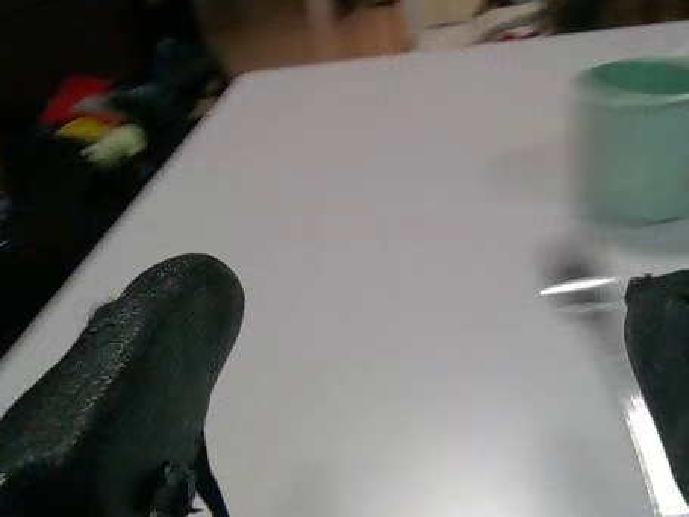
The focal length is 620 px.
**For pixel 468,182 and pixel 607,482, whose distance to the camera is larger?**
Pixel 468,182

**How far into the scene is pixel 579,341, counting from the camera? A rough figure will do.**
29 centimeters

**Determine the distance from pixel 683,222 to pixel 468,182. A rough figure will do.**
14 centimeters

**For the log: distance between pixel 579,341 and pixel 508,476? A rough figure will do.**
8 centimeters

**Tell me whether pixel 238,288 is closer to the camera than pixel 683,222.**
Yes

**Which would the camera see as farther away: pixel 9,370 or pixel 508,476?**
Pixel 9,370

